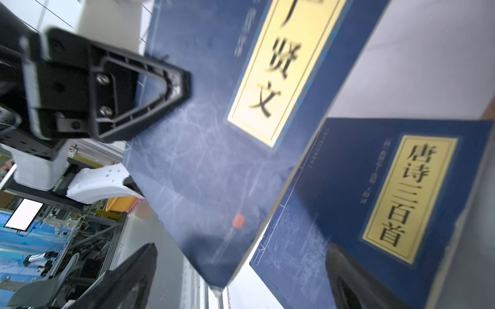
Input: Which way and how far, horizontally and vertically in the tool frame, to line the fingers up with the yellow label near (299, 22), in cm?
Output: right: 2.4, up: 10.2
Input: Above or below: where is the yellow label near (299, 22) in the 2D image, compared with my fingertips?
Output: above
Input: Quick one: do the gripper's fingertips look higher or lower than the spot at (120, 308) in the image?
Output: higher
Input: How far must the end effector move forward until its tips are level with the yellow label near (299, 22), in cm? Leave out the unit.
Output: 2.4
